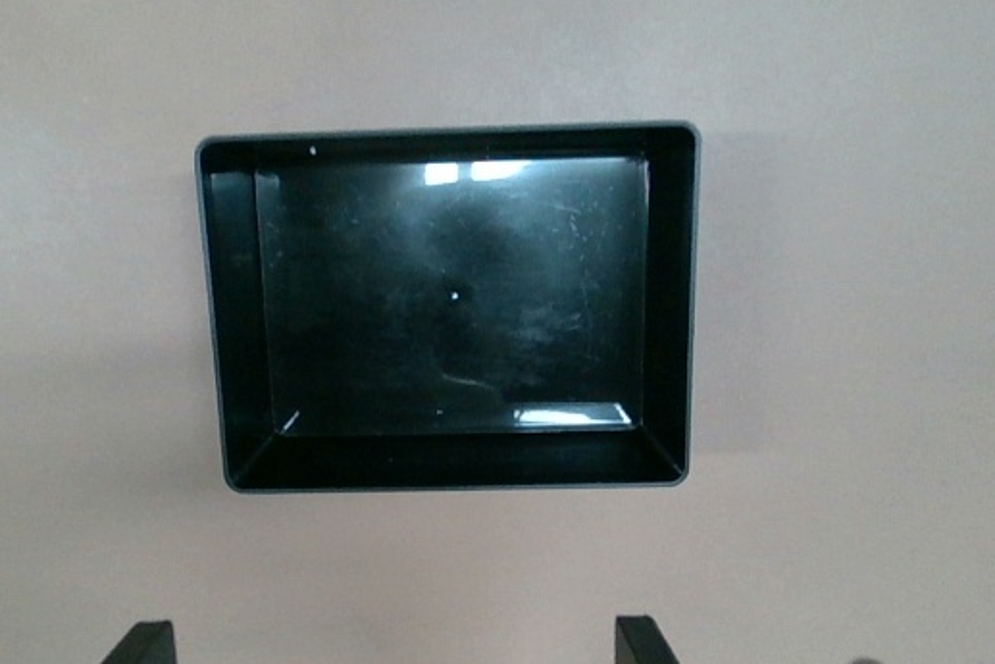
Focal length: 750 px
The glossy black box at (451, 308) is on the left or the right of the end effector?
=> right
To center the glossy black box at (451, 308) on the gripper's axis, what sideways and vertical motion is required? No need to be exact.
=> 0.02m to the right, 0.05m up
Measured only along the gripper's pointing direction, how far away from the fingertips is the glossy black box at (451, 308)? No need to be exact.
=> 0.44m
